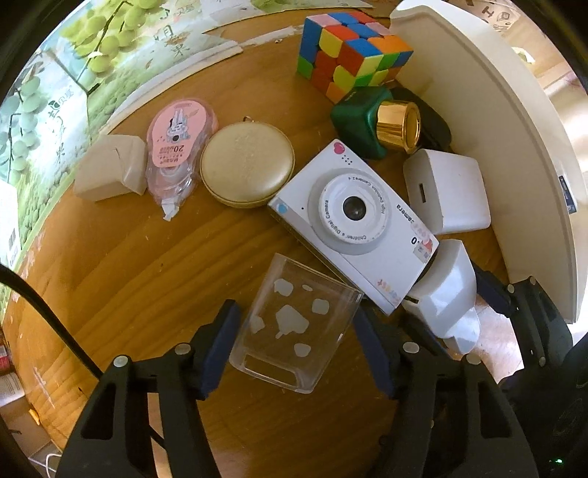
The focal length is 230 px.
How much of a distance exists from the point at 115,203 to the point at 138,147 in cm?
4.6

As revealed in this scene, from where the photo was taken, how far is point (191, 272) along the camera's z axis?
0.403 feet

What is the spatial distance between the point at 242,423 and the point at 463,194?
0.211 meters

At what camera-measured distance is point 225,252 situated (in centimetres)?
12.6

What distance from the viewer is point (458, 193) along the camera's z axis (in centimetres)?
11.1

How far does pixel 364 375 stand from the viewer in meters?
0.128

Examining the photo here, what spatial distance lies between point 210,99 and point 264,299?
0.143 metres

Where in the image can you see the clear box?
(294, 327)

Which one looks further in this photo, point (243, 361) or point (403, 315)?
point (403, 315)

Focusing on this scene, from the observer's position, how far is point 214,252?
12.5 centimetres

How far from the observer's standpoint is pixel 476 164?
11.6 cm

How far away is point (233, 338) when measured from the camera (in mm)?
101

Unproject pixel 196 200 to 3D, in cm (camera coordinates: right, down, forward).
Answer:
(-5.9, -2.7, 12.6)

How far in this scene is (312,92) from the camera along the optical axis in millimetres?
140

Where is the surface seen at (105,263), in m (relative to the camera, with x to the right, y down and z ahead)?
(-0.132, 0.012, 0.116)

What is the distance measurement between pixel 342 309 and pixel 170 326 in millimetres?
103
